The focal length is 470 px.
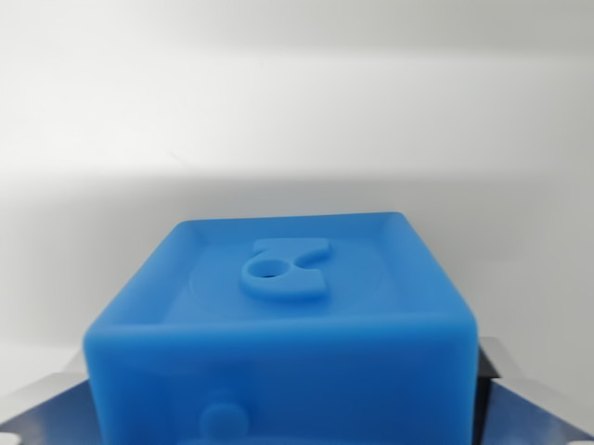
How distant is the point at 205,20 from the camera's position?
102mm

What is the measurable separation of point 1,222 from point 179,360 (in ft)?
0.231

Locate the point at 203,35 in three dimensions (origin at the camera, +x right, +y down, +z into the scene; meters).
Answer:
(-0.022, -0.041, 0.103)

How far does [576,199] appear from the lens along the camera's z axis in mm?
114

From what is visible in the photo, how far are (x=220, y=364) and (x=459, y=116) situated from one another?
76 mm

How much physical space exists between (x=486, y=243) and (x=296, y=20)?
0.069 metres

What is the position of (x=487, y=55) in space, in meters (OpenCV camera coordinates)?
(0.041, -0.037, 0.105)

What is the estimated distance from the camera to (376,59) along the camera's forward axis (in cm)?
10.5

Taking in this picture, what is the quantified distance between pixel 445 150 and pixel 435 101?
0.012m

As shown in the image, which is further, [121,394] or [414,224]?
[414,224]

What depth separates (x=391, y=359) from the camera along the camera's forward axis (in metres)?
0.073

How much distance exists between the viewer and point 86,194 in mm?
111

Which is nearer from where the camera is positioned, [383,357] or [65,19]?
[383,357]

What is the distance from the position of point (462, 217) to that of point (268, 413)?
67mm

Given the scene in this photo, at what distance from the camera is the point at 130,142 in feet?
0.356

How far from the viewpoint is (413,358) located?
0.073 m

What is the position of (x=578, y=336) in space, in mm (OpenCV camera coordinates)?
(72, 29, 124)

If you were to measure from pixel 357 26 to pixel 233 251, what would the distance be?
5.7 cm

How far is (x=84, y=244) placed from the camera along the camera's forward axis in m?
0.115

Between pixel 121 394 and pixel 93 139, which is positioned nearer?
pixel 121 394

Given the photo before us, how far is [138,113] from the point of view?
4.20 inches
